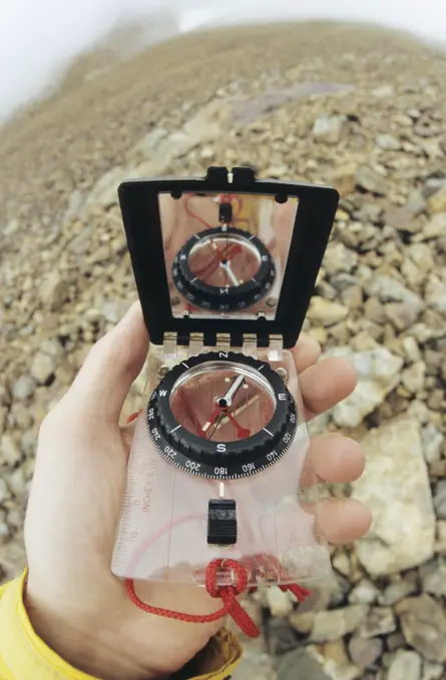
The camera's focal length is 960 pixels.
Between the compass mirror lid at (x=227, y=253) and the clear plastic baseplate at (x=185, y=505), the distance is four inches.
The depth of the rotating bezel at (x=220, y=452) is twelve inches.
As the crow flies, pixel (x=338, y=177) to the rotating bezel at (x=220, y=452) is ten inches.
A straight line from pixel (x=237, y=462) to pixel (x=15, y=520) would be six inches long.
